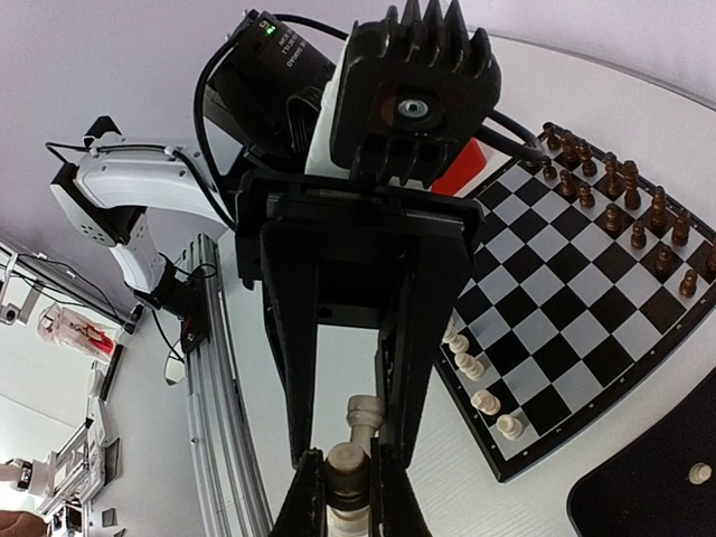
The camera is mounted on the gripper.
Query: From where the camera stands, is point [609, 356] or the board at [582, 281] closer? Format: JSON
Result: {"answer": "point [609, 356]"}
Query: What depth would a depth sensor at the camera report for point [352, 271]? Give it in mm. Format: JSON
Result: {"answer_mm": 162}
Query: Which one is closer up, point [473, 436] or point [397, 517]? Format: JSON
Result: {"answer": "point [397, 517]"}
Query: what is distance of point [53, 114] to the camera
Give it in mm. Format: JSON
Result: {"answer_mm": 534}
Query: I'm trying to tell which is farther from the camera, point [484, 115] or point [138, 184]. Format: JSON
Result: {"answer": "point [138, 184]"}
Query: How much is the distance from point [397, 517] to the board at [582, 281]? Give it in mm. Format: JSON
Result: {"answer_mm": 309}
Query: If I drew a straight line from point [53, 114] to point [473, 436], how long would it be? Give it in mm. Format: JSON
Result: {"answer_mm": 827}
